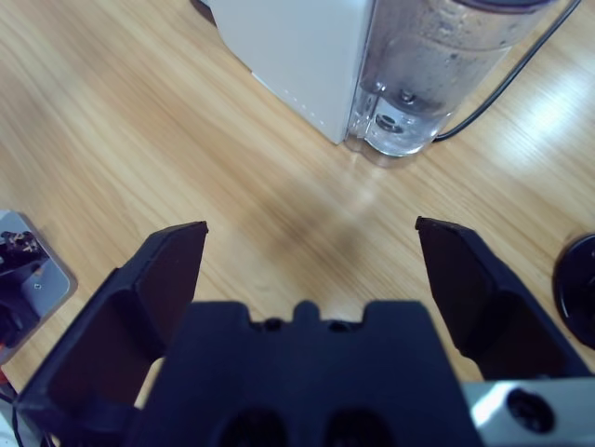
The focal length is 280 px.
(1) Depth to the spot at pixel (241, 64), please.
(a) 0.621 m (b) 1.279 m (c) 0.302 m
Solution: (c)
(2) Depth to the spot at pixel (546, 283), please.
(a) 0.252 m (b) 0.915 m (c) 0.480 m
Solution: (a)
(3) Depth to the spot at pixel (308, 79), please.
(a) 0.227 m (b) 1.669 m (c) 0.442 m (d) 0.859 m
Solution: (a)
(4) Depth to the spot at pixel (200, 151), please.
(a) 0.565 m (b) 1.129 m (c) 0.283 m
Solution: (c)
(5) Depth to the spot at pixel (272, 107), please.
(a) 0.182 m (b) 0.291 m (c) 0.749 m (d) 0.467 m
Solution: (b)
